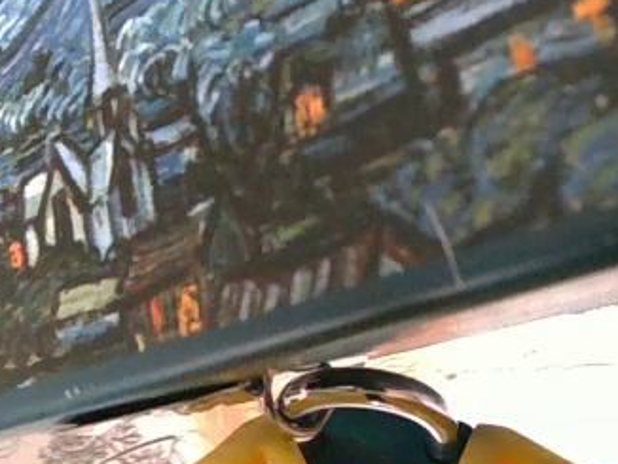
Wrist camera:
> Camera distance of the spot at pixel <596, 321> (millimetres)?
Approx. 127 mm.
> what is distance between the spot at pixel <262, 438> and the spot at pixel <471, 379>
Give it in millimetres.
Approx. 65 mm.
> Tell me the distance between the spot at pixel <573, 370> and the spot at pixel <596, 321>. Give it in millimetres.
Approx. 10 mm.
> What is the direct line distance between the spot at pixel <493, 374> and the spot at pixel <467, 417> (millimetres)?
Approx. 11 mm.
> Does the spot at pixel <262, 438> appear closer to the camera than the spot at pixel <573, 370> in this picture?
Yep.
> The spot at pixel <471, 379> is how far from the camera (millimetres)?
Approx. 143 mm.
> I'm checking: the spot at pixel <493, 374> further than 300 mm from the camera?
Nope.
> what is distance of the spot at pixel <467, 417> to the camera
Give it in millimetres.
Approx. 144 mm.
